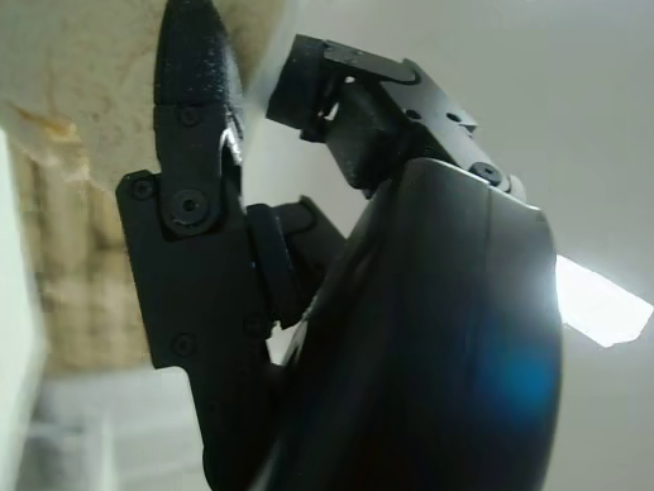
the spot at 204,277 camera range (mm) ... 72
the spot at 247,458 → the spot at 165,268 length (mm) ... 39
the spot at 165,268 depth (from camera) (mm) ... 71
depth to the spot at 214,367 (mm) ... 70
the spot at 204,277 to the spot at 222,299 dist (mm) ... 5
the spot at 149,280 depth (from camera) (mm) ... 70
